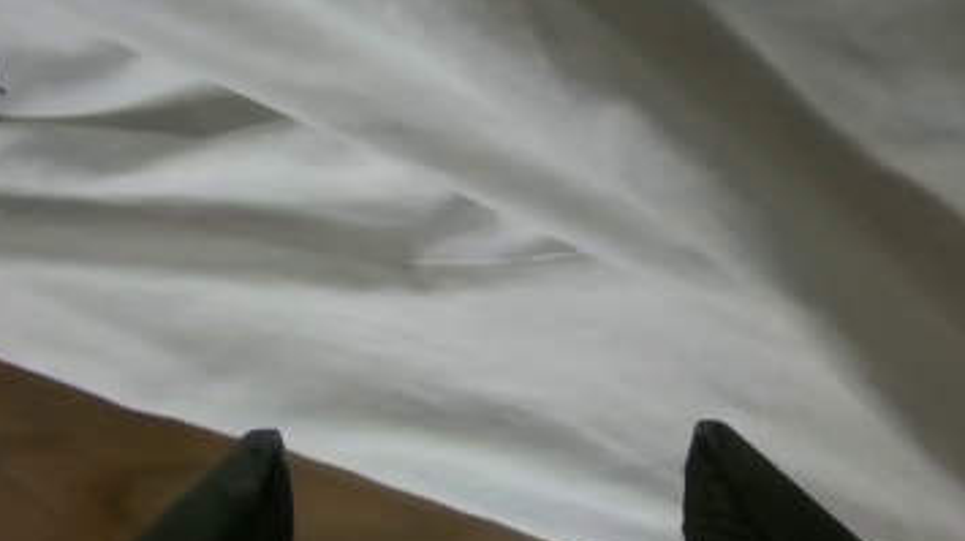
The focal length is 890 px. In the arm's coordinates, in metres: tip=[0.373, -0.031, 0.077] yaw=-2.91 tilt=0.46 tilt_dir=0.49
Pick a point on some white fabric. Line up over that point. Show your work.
White fabric: at (632, 63)
Going straight down, the gripper lands at: (691, 137)
Gap right in the picture: about -0.013 m
Gap up in the picture: about 0.012 m
Picture right, in the arm's axes = (cos(yaw), sin(yaw)) = (cos(-2.91), sin(-2.91)) = (-0.973, -0.230)
Picture up, in the arm's axes = (-sin(yaw), cos(yaw)) = (0.230, -0.973)
Move = gap right * picture right + gap up * picture up = -0.013 * (-0.973, -0.230) + 0.012 * (0.230, -0.973) = (0.015, -0.009) m
Target = tip + move = (0.373, -0.031) + (0.015, -0.009) = (0.388, -0.040) m
Distance to move = sqrt(0.015^2 + (-0.009)^2) = 0.017 m
Lined up to begin with (within 0.02 m)? 0.017 < 0.02, so yes
